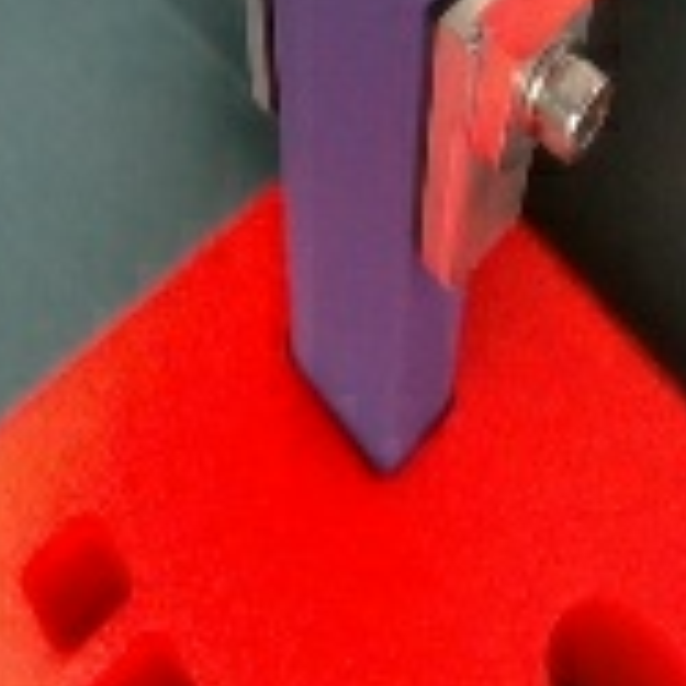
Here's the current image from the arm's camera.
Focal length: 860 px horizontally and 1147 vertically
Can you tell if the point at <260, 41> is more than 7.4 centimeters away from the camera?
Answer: yes
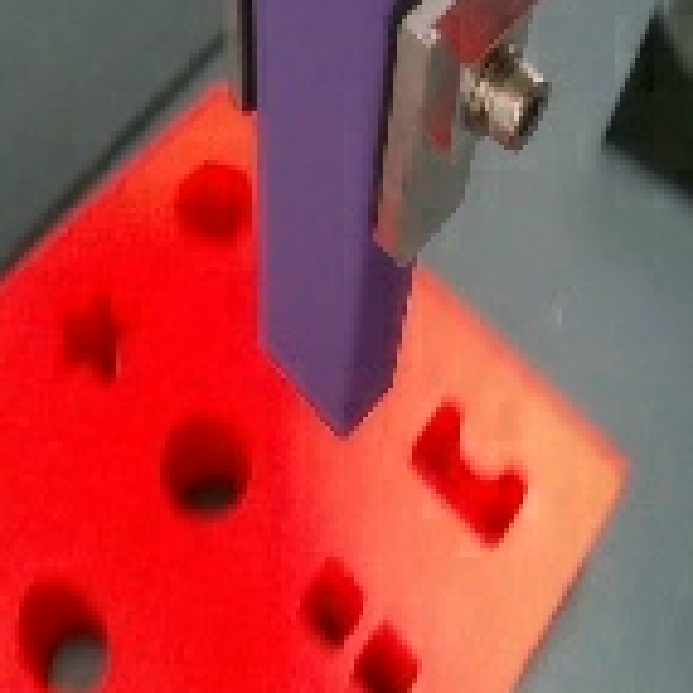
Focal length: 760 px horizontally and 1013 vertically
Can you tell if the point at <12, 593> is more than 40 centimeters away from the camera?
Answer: no
